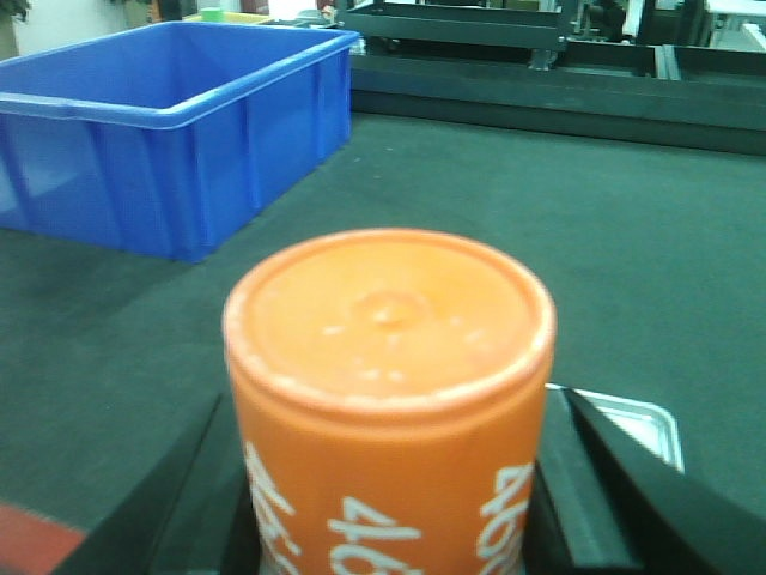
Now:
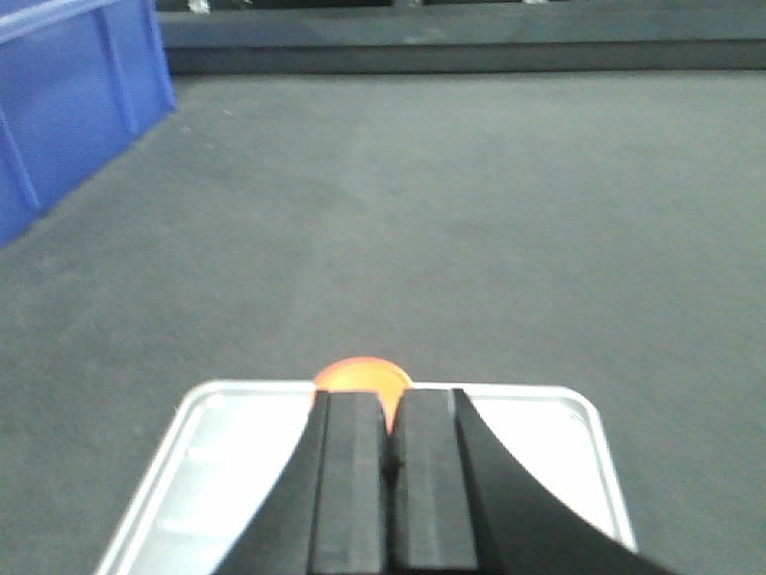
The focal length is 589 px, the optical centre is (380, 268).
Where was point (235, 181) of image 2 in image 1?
[398, 208]
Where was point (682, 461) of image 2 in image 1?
[736, 466]
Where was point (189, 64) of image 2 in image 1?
[359, 103]
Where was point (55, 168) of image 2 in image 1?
[270, 180]
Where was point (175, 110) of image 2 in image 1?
[349, 143]
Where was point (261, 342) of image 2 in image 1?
hidden
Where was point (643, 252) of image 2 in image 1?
[733, 314]
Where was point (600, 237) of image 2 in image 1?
[698, 297]
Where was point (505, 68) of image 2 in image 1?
[632, 139]
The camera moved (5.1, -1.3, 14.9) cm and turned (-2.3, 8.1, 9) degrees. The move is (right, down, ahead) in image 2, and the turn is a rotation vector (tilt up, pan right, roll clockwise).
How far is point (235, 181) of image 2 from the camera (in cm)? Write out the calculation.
Same point in image 1: (398, 208)
Lens distortion: small
With the camera's turn undone = (398, 208) rotated by (2.3, -8.1, -9) degrees = (303, 188)
Shift in x = 303 - 235 = 68 px
Pixels from centre = 303 - 380 = -77 px
Depth = (focal length * move right - pixels from centre * move ahead) / shift = (589 * 5.1 - (-77) * 14.9) / 68 = (3003.9 - (-1147.3)) / 68 = 4151.2 / 68 = 61.0 cm
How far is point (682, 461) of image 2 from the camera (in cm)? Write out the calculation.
Same point in image 1: (736, 466)
Lens distortion: small
With the camera's turn undone = (736, 466) rotated by (2.3, -8.1, -9) degrees = (650, 380)
Shift in y = 380 - 461 = -81 px
Pixels from centre = 380 - 268 = 112 px
Depth = (focal length * move down - pixels from centre * move ahead) / shift = (589 * (-1.3) - 112 * 14.9) / (-81) = (-765.7 - 1668.8) / (-81) = -2434.5 / (-81) = 30.1 cm
